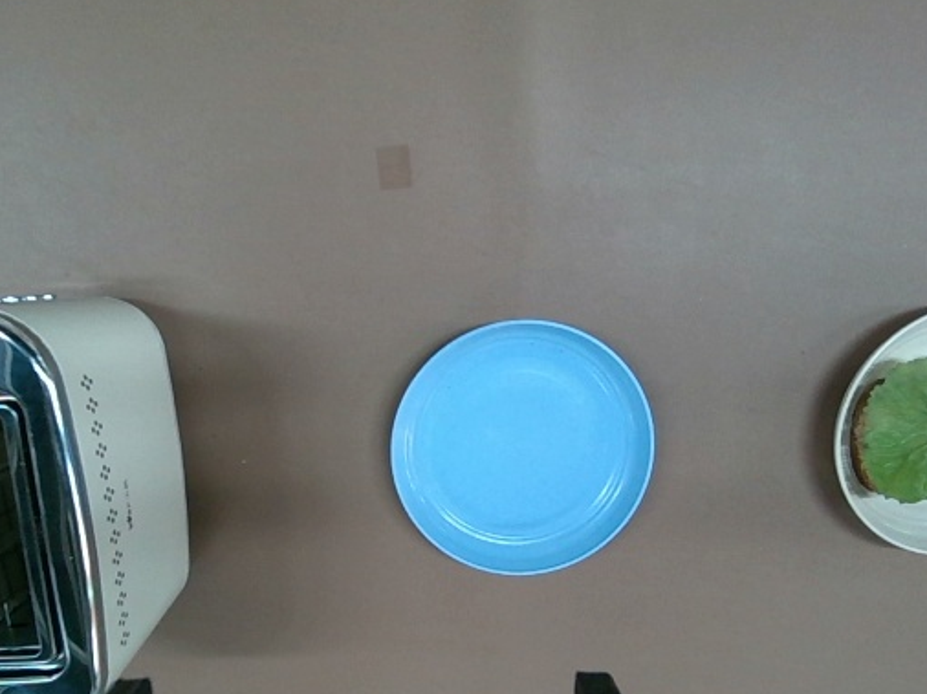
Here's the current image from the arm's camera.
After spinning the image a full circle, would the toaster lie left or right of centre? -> left
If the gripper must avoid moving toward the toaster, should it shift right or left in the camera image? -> right
